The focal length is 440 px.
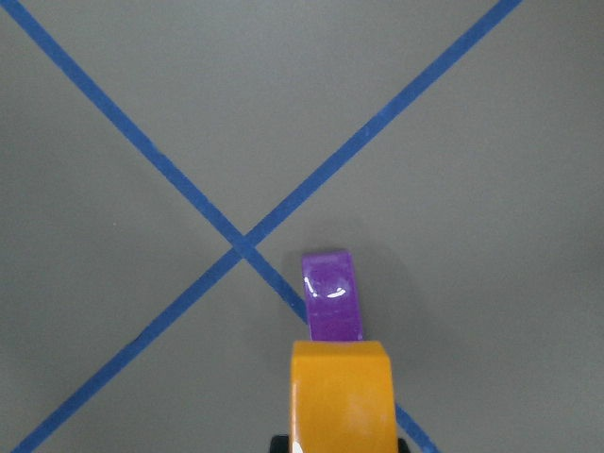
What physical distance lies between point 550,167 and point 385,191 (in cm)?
10.6

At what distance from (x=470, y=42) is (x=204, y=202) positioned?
196 millimetres

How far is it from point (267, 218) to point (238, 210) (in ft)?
0.064

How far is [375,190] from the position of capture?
28.1cm

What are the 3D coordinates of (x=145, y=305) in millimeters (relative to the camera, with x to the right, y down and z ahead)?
(-104, 53, 288)

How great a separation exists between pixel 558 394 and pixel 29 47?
1.349 ft

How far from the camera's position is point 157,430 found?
0.293 m

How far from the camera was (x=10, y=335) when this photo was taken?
289 mm

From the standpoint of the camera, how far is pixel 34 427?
294 millimetres

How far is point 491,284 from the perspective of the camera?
0.285m

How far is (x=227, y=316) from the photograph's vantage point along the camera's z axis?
11.32 inches

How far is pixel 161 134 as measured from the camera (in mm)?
280

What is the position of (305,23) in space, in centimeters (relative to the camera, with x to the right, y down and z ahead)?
(0.1, -12.7, 27.4)

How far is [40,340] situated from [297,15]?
270 millimetres

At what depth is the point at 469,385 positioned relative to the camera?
0.949ft

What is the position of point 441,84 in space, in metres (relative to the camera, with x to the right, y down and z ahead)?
(0.087, -0.089, 0.276)

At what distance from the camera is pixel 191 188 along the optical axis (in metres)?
0.282

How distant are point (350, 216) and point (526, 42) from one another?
15.5 centimetres
